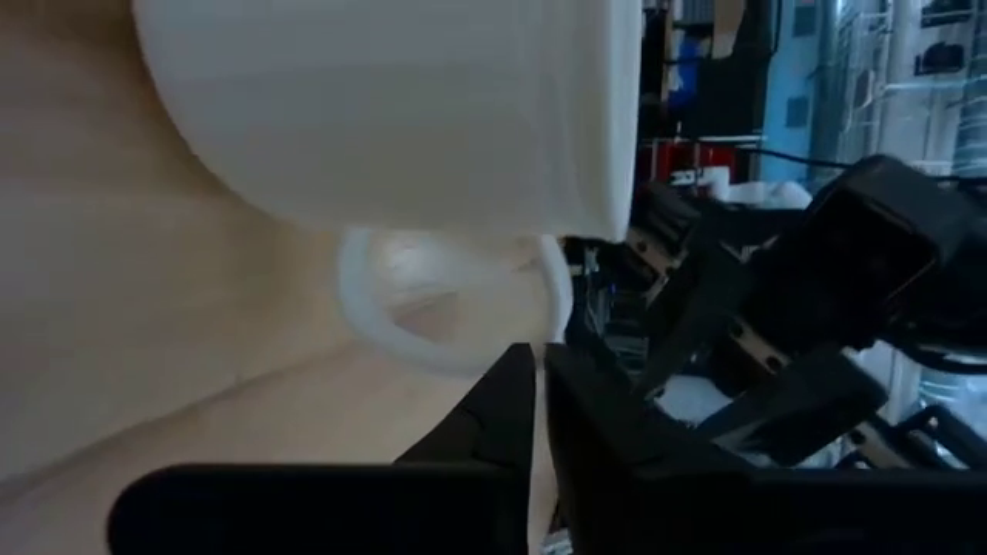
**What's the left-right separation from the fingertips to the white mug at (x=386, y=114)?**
For the white mug at (x=386, y=114): 0.028 m left.

